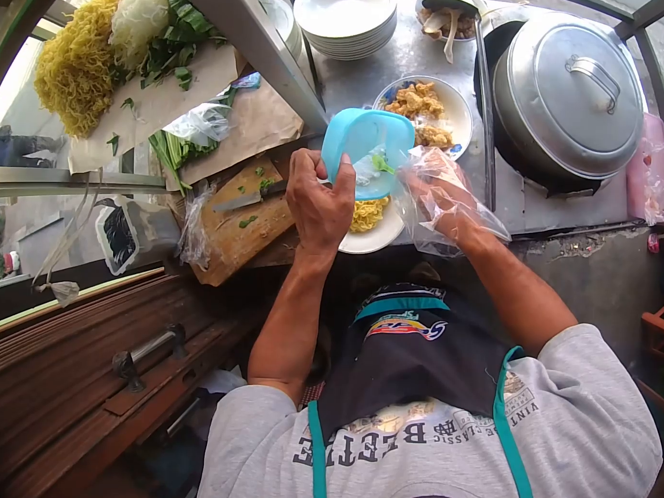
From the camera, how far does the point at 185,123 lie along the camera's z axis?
1.610ft

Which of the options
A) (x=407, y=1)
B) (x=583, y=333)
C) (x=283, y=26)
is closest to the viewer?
(x=583, y=333)

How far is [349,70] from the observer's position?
1.707ft

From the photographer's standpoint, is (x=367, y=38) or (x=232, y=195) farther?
(x=232, y=195)

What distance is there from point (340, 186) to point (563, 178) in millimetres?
474

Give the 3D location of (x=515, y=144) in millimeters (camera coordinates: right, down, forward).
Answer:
(349, -203, 466)

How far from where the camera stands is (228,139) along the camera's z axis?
1.783 feet

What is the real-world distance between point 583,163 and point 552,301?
29.0cm

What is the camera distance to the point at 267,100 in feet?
1.68

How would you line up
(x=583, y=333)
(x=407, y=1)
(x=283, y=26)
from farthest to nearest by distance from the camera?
1. (x=407, y=1)
2. (x=283, y=26)
3. (x=583, y=333)

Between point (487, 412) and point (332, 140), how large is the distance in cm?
33.6

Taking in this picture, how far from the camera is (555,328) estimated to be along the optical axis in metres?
0.29

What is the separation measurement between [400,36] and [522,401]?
649 millimetres

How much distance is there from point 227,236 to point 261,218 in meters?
0.09

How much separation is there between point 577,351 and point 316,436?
0.970ft

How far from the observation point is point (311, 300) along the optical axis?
38.4 cm

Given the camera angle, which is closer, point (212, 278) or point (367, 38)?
point (367, 38)

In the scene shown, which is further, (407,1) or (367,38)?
(407,1)

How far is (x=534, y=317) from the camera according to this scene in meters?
0.30

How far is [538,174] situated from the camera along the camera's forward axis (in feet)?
1.53

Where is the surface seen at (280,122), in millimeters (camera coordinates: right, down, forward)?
(-103, -232, 511)

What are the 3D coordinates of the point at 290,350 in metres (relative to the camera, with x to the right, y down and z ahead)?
(-0.059, 0.137, 0.383)

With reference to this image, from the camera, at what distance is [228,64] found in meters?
0.25
